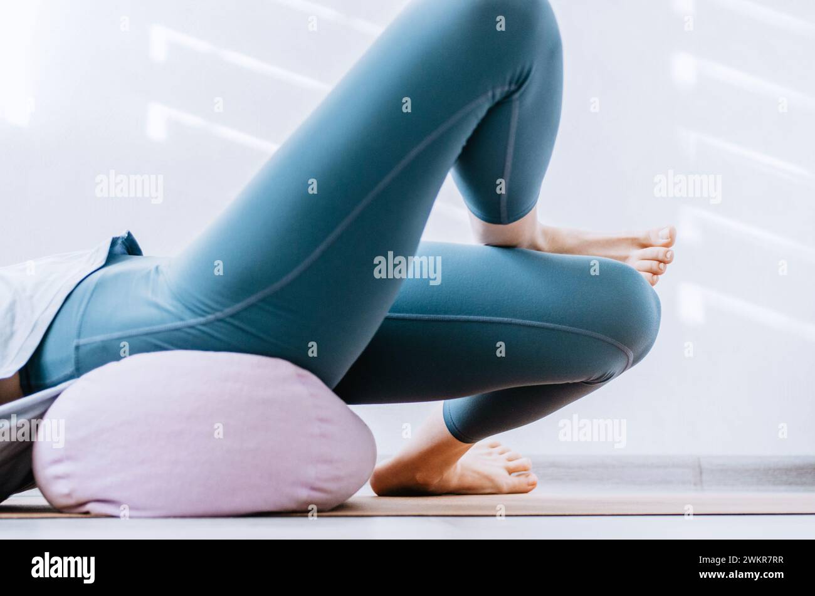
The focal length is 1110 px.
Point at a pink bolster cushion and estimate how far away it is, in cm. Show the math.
Pixel: (201, 439)
Opposite edges: (35, 444), (372, 439)
Size in the image = √((372 − 35)² + (444 − 439)²) = 337 px
Actual size ≈ 43.0 cm
Distance = focal length × actual size ÷ size in the image = 1110 × 43.0 ÷ 337 = 141.6 cm
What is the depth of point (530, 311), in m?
1.571
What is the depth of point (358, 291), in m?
1.410
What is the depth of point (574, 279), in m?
1.607
